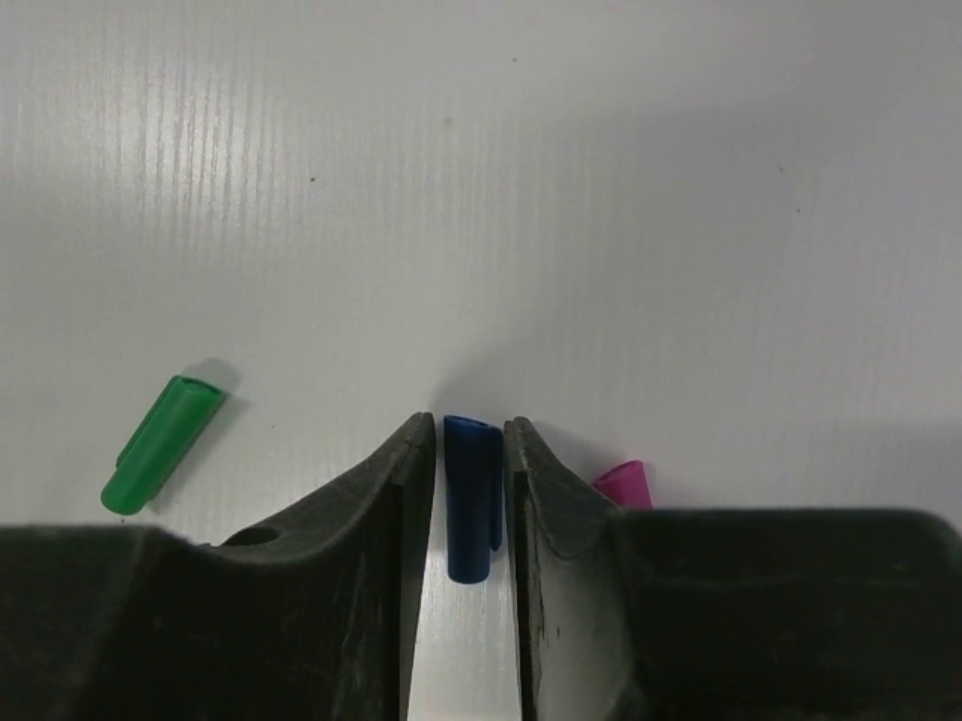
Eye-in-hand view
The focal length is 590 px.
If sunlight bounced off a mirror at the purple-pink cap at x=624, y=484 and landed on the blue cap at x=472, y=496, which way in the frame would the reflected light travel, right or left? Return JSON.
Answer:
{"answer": "left"}
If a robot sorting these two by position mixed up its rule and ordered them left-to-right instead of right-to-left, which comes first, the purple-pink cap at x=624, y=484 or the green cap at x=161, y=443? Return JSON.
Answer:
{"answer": "the green cap"}
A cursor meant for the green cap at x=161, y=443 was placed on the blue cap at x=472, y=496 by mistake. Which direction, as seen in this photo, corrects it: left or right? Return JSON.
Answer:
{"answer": "left"}
